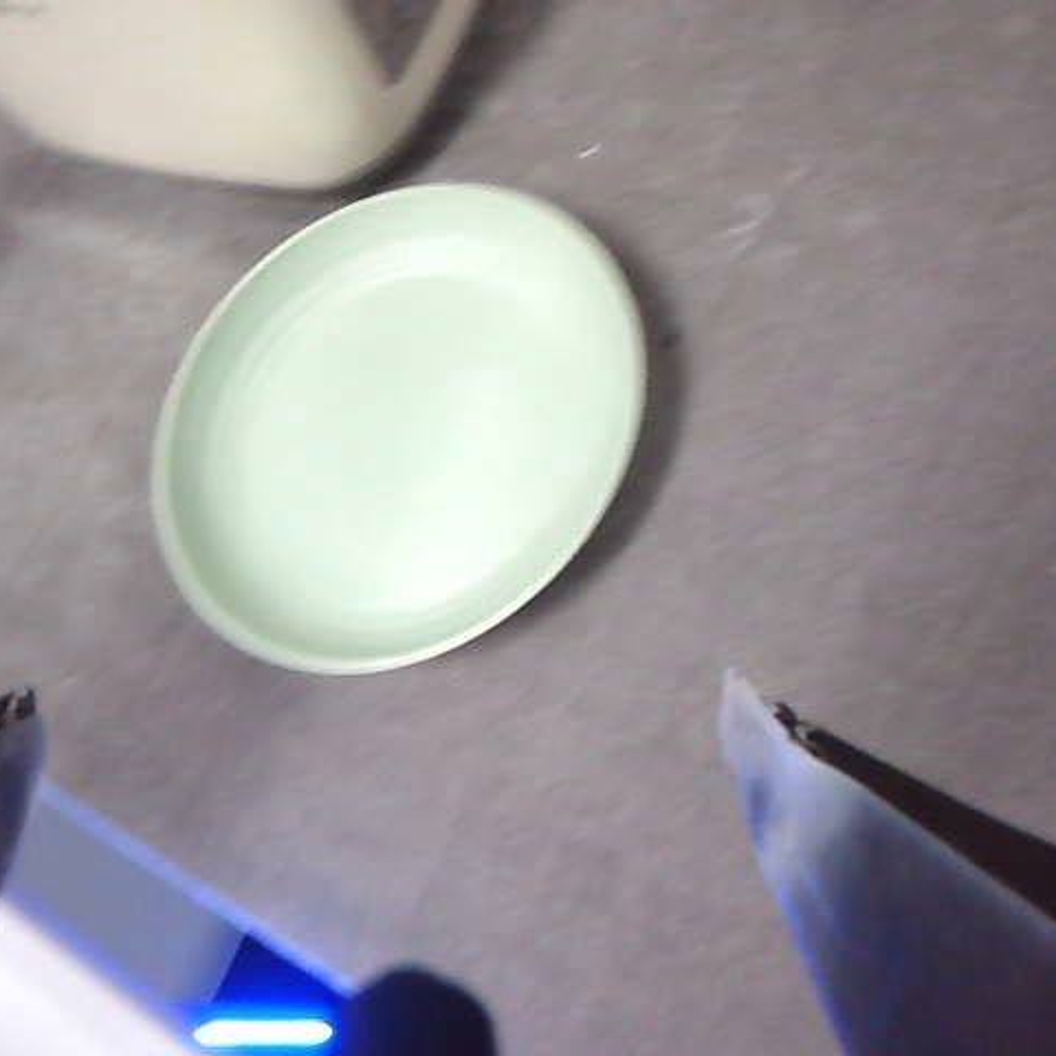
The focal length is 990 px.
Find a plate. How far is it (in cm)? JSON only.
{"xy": [399, 432], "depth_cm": 39.3}
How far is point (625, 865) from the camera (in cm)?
31.1
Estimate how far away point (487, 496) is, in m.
0.368
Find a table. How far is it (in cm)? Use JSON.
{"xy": [861, 394], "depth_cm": 33.0}
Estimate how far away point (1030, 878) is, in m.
0.086
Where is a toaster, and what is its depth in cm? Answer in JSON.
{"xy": [203, 89], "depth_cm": 39.1}
